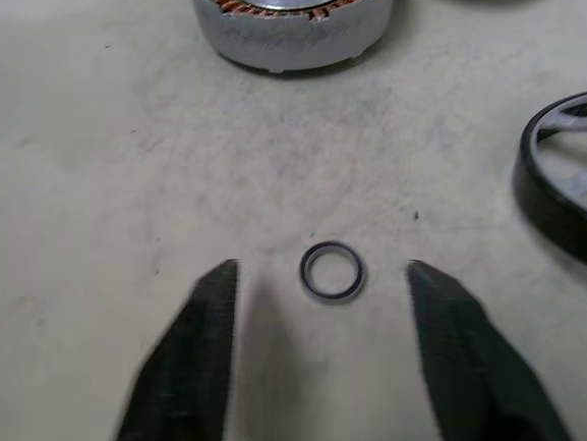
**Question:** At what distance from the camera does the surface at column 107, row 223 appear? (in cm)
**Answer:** 13.0 centimeters.

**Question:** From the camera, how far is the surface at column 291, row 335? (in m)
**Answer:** 0.109 meters.

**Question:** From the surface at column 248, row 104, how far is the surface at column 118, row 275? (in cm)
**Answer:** 8.0 centimeters.

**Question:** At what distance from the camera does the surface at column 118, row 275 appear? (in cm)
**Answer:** 12.0 centimeters.

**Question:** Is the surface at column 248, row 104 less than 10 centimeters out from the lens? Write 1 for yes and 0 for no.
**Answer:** 0

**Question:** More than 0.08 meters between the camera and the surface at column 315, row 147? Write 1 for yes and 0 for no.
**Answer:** 1

